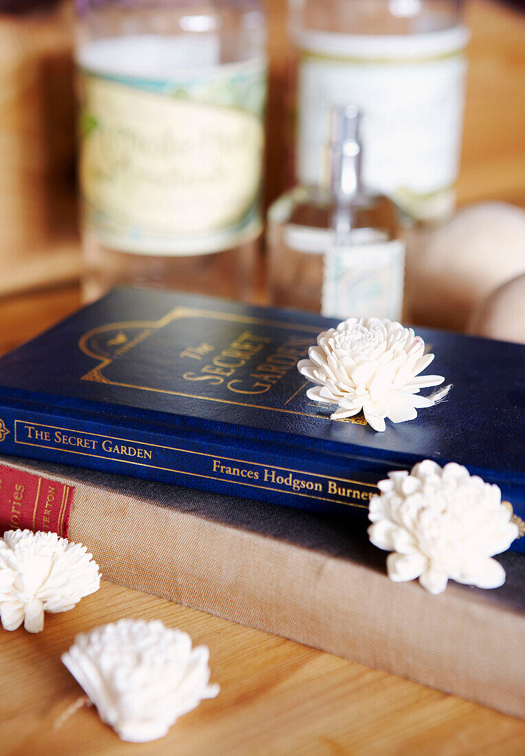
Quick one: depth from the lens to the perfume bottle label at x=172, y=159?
52.4 cm.
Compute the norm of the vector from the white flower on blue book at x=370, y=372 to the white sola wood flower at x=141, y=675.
11.3 cm.
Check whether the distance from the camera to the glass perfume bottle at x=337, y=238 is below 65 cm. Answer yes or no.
Yes.
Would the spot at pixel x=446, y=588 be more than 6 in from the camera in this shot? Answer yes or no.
Yes.
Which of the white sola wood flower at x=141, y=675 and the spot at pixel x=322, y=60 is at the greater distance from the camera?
The spot at pixel x=322, y=60.
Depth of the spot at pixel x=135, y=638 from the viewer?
33.2 cm.
